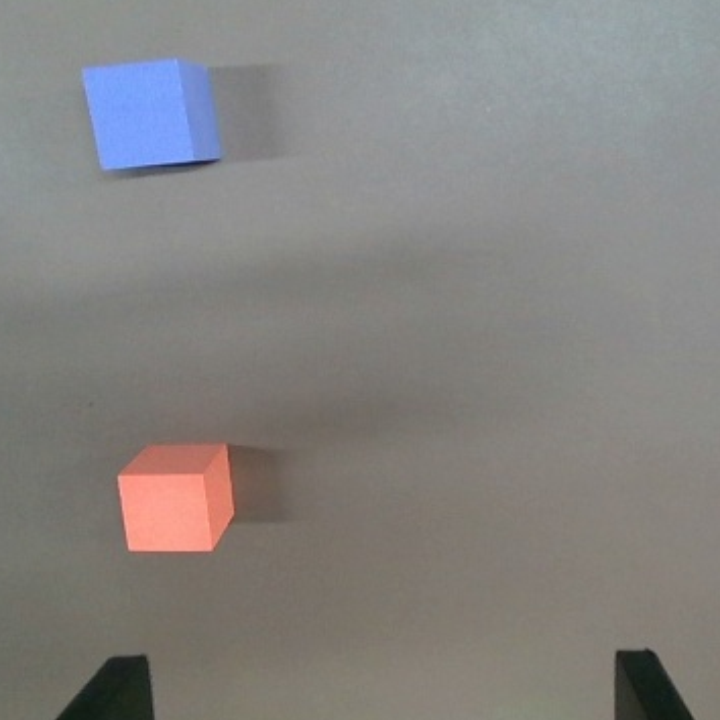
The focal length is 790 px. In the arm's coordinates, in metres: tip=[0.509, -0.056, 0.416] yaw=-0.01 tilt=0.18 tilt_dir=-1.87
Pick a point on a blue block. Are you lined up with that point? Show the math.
Blue block: pixel (149, 106)
Where the gripper would land: (443, 297)
Gap right in the image ≈ -0.172 m
Gap up in the image ≈ 0.130 m
Image right, in the arm's axes = (cos(yaw), sin(yaw)) = (cos(-0.01), sin(-0.01)) = (1.000, -0.010)
Image up, in the arm's axes = (-sin(yaw), cos(yaw)) = (0.010, 1.000)
Move = gap right · image right + gap up · image up = -0.172 · (1.000, -0.010) + 0.130 · (0.010, 1.000) = (-0.171, 0.132) m
Target = tip + move = (0.509, -0.056) + (-0.171, 0.132) = (0.338, 0.076) m
Distance to move = √((-0.171)² + 0.132²) = 0.216 m
Lined up (within 0.02 m)? 0.216 ≥ 0.02, so no
